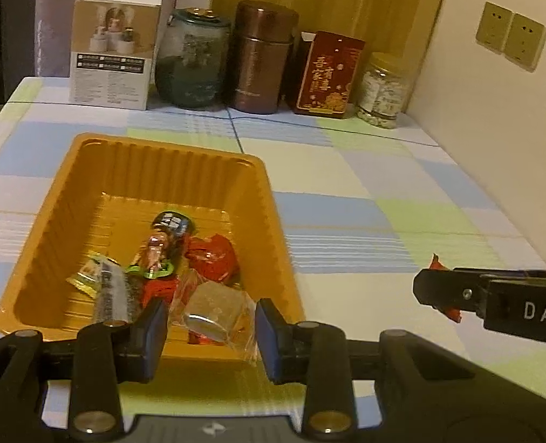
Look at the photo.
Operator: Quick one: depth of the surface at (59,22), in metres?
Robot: 1.262 m.
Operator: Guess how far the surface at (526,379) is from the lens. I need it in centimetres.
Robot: Depth: 36.1 cm.
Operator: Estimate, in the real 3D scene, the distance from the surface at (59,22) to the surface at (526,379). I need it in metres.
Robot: About 1.702 m, straight-line.
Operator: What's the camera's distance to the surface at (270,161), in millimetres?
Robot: It's about 587 mm away.
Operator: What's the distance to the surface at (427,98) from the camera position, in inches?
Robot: Looks like 33.5 in.
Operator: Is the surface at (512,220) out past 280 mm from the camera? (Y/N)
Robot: Y
